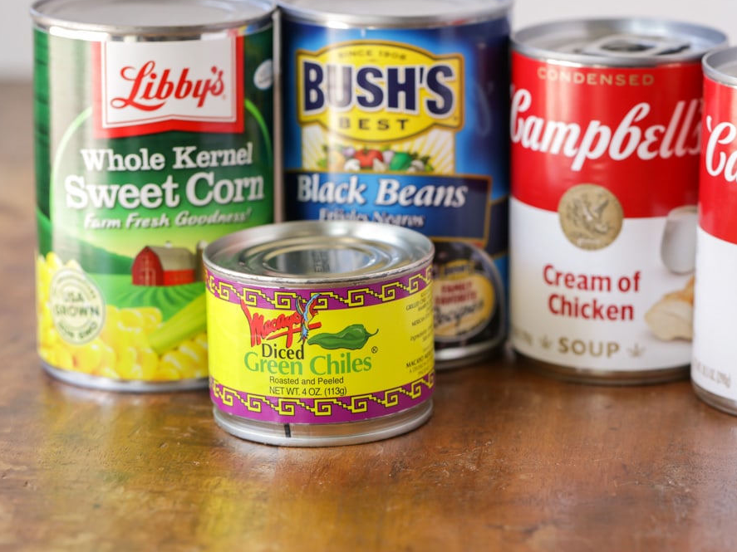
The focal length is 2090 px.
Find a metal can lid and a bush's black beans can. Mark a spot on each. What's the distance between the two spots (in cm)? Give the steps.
Metal can lid: pixel (153, 11), depth ≈ 66.8 cm
Bush's black beans can: pixel (407, 130), depth ≈ 66.0 cm
Gap in the image plane ≈ 9.0 cm
Depth gap = 66.8 - 66.0 = 0.8 cm
Total distance = √(gap in the image plane² + depth gap²) = √(9.0² + 0.8²) = 9.0 cm
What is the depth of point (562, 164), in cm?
65.2
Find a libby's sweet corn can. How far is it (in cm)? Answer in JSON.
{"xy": [144, 171], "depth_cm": 64.0}
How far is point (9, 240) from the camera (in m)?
0.802
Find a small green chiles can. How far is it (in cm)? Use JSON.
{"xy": [321, 332], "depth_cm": 60.4}
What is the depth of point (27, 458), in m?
0.611
